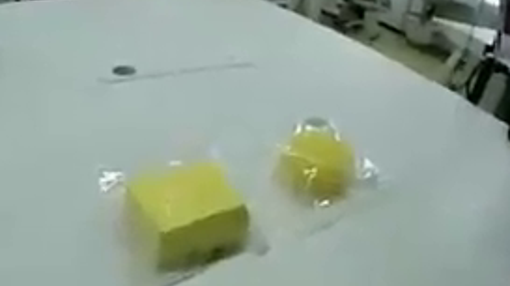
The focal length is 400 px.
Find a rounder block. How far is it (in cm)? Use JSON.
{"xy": [320, 163], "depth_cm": 41.3}
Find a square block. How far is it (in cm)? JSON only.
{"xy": [185, 212], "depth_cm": 29.8}
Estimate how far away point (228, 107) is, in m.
0.556
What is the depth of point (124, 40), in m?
0.703
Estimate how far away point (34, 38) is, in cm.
62.9
